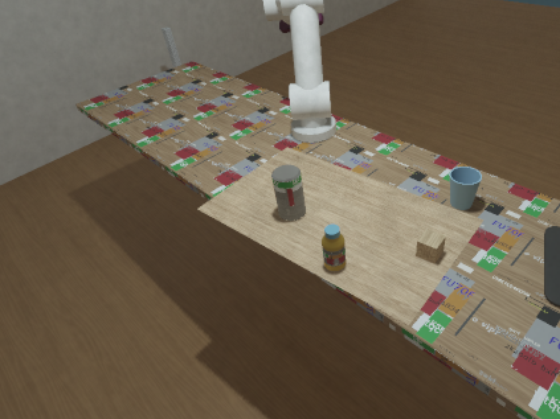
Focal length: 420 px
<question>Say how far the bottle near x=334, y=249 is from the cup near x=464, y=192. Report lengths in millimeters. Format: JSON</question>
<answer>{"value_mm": 336}</answer>
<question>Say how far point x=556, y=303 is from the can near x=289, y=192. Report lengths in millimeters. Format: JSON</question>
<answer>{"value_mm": 570}</answer>
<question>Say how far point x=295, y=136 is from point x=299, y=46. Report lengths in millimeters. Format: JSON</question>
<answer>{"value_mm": 257}</answer>
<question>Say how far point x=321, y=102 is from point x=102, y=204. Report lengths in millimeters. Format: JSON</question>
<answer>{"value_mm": 1696}</answer>
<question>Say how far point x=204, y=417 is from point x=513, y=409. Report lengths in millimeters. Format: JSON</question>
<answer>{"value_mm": 1082}</answer>
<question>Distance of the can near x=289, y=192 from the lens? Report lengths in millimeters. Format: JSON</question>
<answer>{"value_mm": 945}</answer>
